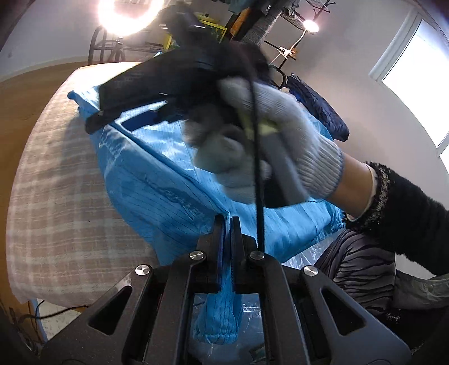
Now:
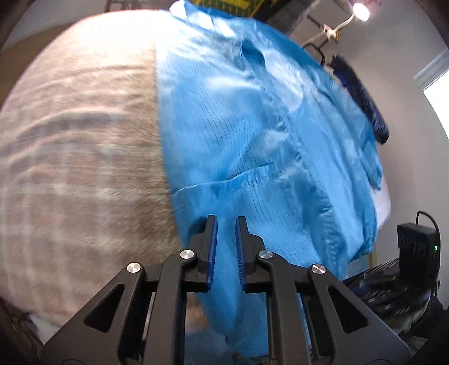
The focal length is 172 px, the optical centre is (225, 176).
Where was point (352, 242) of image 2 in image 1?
[315, 215]
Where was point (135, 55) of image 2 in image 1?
hidden
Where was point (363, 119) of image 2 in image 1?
[317, 124]
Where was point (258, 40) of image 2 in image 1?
hidden
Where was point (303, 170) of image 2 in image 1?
hidden
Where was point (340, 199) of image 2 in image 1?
hidden
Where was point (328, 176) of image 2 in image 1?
hidden
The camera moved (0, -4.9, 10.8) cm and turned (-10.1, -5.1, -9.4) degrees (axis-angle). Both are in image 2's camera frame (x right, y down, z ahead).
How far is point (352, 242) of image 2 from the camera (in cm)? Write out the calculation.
Same point in image 1: (315, 215)
Lens distortion: too large to triangulate
Depth ~ 20.9 cm
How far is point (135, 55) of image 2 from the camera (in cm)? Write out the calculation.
Same point in image 1: hidden, so can't triangulate
Depth ~ 18.1 cm
